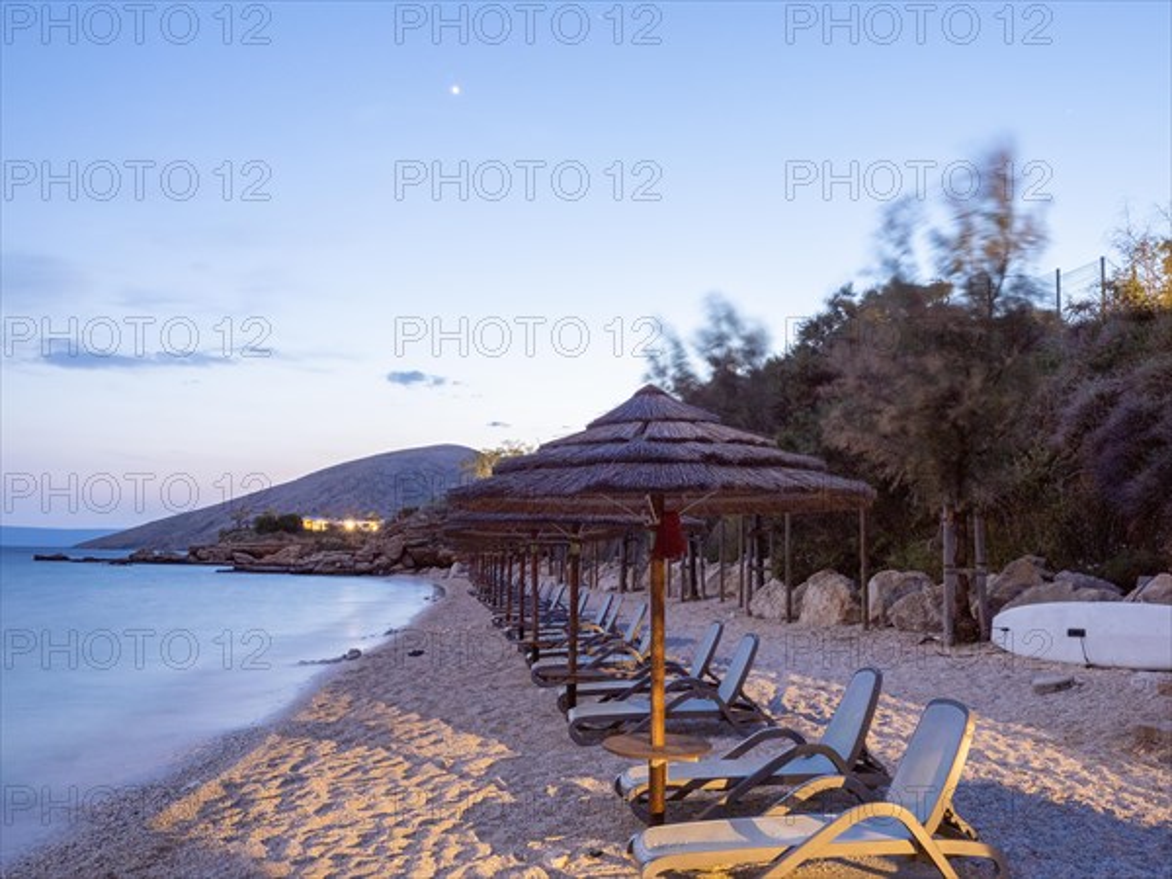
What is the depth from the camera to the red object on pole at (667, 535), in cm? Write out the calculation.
Edges: (669, 510), (669, 560)
Physical span across the line of sight ≈ 27.0 cm
Span in pixels = 560 - 510 = 50 px
Focal length ≈ 1000 px
Depth = focal length · physical span / span in pixels = 1000 · 27.0 / 50 = 540.0 cm
